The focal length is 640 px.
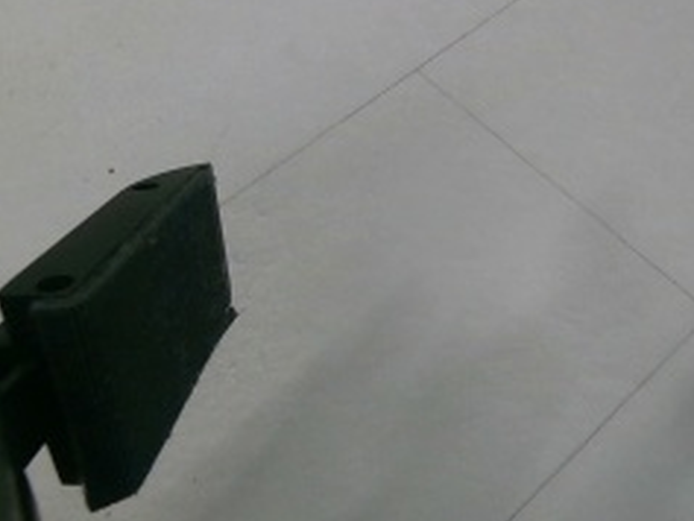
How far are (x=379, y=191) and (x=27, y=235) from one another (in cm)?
8.1

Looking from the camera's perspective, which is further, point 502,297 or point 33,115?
point 33,115

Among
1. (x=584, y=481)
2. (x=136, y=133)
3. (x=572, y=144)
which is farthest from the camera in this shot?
(x=136, y=133)

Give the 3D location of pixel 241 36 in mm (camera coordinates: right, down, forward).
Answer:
(-28, -61, 178)

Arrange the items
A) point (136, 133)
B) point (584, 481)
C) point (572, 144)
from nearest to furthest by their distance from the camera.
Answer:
point (584, 481)
point (572, 144)
point (136, 133)

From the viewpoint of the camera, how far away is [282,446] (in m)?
0.125

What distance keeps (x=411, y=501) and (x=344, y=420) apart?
0.020 meters

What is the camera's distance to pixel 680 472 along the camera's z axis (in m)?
0.110

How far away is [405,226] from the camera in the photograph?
0.470 feet

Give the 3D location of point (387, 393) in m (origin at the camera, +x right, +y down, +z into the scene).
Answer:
(0.009, 0.027, 0.126)

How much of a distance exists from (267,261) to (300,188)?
0.066 ft

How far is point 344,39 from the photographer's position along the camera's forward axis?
6.81 inches

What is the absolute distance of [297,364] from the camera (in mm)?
132

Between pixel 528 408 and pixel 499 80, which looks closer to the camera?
pixel 528 408

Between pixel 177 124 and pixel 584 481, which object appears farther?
pixel 177 124

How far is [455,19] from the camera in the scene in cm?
17.1

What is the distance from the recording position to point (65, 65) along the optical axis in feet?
0.594

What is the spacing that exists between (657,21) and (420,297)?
3.95 inches

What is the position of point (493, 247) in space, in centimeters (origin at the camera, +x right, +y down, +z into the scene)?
(3.3, -0.3, 13.8)

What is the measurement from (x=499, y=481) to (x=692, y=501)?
3.5cm

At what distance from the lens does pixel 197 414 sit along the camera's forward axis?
13.1 cm

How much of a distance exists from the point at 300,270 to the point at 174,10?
93 mm

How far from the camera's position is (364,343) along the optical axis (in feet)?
0.434
